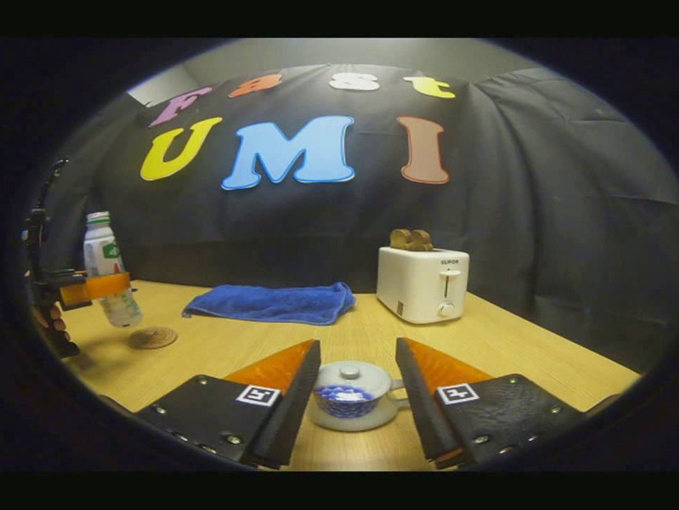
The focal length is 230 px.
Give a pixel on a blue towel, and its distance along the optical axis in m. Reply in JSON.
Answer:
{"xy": [272, 303], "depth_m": 0.443}

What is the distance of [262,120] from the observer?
0.59 m

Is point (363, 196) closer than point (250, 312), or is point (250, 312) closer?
point (250, 312)

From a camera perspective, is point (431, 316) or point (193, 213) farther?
point (193, 213)

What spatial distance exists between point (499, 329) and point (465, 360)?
0.14m

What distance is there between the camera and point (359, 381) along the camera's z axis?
132mm

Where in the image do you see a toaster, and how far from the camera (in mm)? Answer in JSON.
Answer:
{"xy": [422, 283], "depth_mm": 366}

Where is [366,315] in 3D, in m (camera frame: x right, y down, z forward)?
(0.055, 0.143, 0.453)

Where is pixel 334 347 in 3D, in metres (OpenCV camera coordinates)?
(-0.008, 0.156, 0.312)

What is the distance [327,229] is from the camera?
1.954 ft

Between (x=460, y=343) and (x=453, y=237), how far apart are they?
1.411ft

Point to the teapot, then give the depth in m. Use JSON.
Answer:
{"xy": [351, 405], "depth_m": 0.117}

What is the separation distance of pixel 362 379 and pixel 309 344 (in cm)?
4.7

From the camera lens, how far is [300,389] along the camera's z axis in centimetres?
8.7

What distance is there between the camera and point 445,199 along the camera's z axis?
2.007 feet

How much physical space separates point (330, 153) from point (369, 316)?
1.601 ft

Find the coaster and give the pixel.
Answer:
(153, 337)

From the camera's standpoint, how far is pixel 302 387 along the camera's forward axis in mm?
90

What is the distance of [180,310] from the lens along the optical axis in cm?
41.1

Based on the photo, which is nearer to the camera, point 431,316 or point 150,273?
point 431,316

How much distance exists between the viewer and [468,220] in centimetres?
62.1
